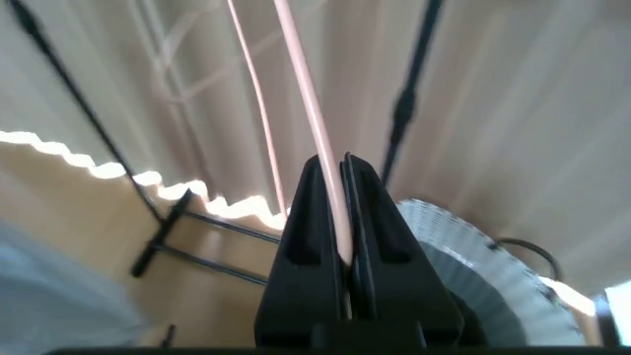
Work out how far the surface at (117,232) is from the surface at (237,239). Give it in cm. The distance of the surface at (117,232) from the surface at (237,239) is about 43.3 centimeters.
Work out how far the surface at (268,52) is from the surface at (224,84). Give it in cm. The distance of the surface at (268,52) from the surface at (224,84) is about 18.4 centimeters.
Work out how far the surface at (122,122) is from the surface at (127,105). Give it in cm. The distance of the surface at (122,122) from the surface at (127,105) is about 17.6 centimeters.
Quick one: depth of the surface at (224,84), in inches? Along the camera's viewing axis, the surface at (224,84) is 32.1 inches out.
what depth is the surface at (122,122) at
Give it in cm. Along the camera's viewing axis, the surface at (122,122) is 105.5 centimeters out.
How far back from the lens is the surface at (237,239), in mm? The depth of the surface at (237,239) is 1147 millimeters.
